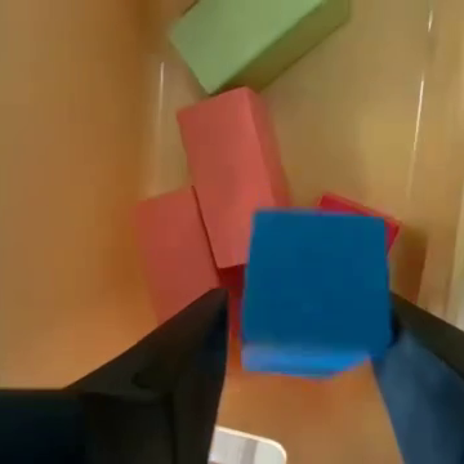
**From the camera's view, which of left or right makes the statement 'the blue block at <316, 297> lies to the ___ of the red block at <178, 263>' true? Return JSON.**
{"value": "right"}

**If you ran a tape measure from the lens to each object, which of the red block at <178, 263> or the blue block at <316, 297> would give the larger reading? Return JSON.**
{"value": "the red block"}

**Scanning the photo from the right edge inward, does the red block at <178, 263> show up earlier than the blue block at <316, 297>? Return JSON.**
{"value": "no"}

